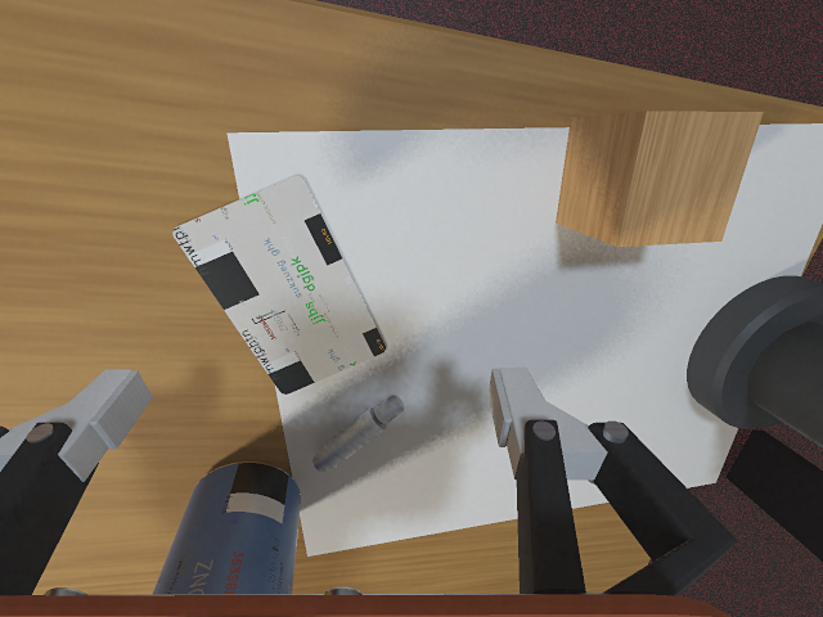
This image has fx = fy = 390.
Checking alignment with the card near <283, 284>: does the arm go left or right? left
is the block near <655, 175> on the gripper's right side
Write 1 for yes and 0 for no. 1
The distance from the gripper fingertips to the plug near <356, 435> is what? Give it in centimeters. 9.3 cm
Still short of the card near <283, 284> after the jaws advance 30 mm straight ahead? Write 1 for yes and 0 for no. 1
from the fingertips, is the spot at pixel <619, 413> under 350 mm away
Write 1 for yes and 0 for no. 1
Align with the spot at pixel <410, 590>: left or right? right
